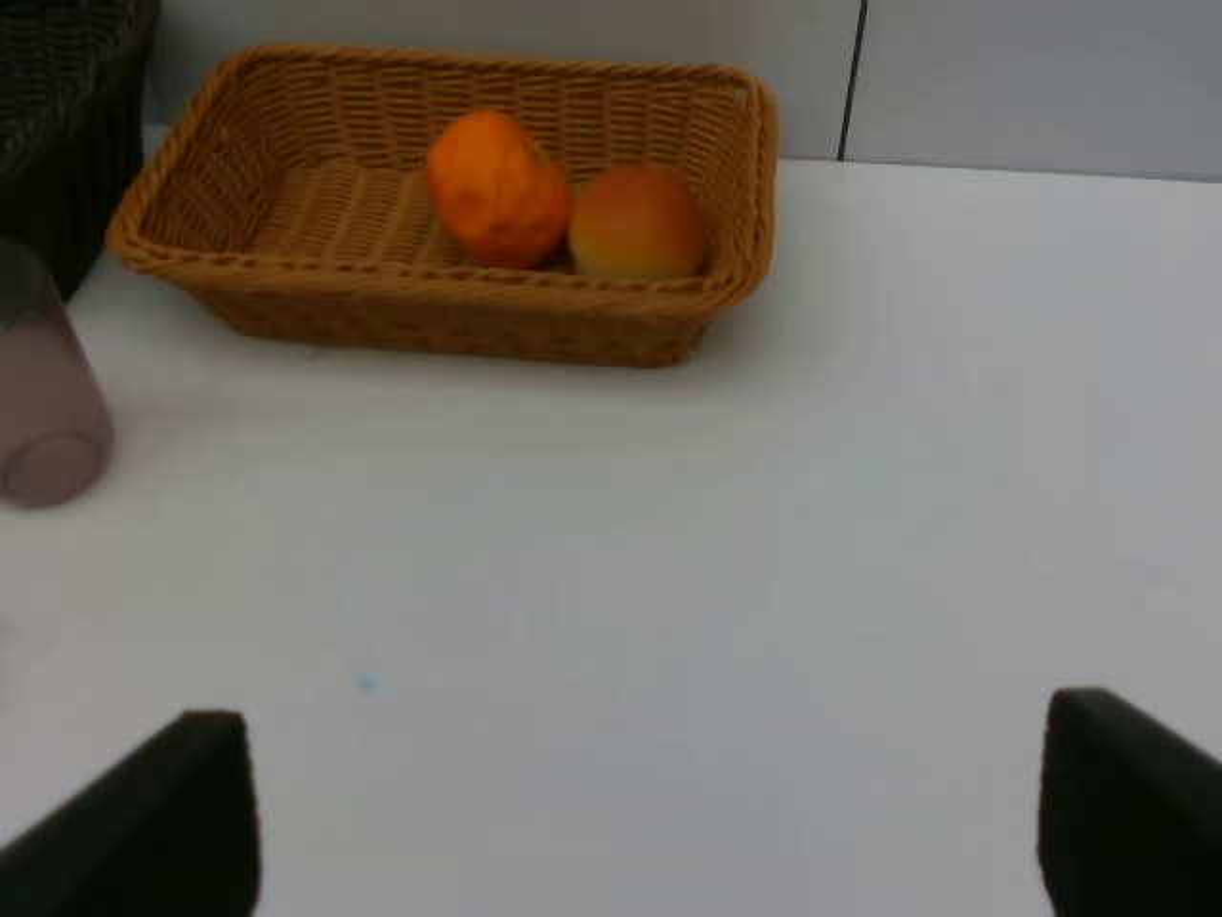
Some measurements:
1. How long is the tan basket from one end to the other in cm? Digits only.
29.6
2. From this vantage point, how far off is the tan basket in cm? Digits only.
51.5
